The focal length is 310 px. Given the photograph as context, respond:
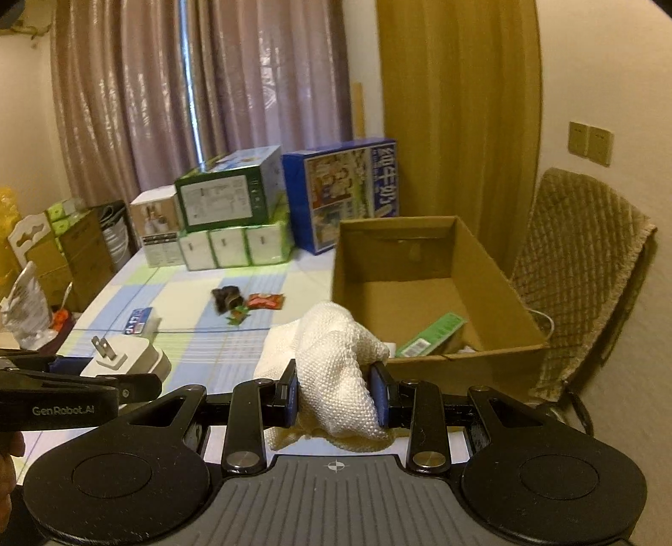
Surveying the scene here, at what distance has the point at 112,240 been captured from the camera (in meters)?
1.421

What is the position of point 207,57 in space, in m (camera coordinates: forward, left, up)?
(1.253, 0.645, 1.111)

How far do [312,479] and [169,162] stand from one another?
187.5cm

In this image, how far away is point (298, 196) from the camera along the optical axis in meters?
0.681

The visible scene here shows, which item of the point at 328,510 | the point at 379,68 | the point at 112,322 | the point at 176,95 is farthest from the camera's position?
the point at 176,95

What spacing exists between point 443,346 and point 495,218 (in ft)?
2.333

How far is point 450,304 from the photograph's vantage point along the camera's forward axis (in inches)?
20.95

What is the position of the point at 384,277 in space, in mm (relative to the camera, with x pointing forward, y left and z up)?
(599, -91, -8)

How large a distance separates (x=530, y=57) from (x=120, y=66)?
193.9cm

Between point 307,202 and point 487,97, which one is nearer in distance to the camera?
point 307,202

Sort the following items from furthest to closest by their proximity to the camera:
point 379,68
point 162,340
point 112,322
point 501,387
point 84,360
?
point 379,68 > point 112,322 > point 162,340 > point 501,387 > point 84,360

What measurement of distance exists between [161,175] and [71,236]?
2.214ft

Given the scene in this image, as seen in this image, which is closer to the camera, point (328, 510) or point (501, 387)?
point (328, 510)

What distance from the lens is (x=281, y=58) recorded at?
1.317 metres

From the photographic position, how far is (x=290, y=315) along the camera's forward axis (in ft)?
1.782

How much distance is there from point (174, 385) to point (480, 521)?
47.9 centimetres

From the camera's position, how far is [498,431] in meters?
0.061

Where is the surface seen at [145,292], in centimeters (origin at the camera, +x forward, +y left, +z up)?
(64.4, 44.1, -4.1)

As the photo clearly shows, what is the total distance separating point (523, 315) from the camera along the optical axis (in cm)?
30.1

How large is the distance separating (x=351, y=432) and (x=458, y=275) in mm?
495

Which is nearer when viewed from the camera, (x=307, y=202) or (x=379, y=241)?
(x=379, y=241)

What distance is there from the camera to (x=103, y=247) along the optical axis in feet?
4.374

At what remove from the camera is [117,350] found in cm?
18.8
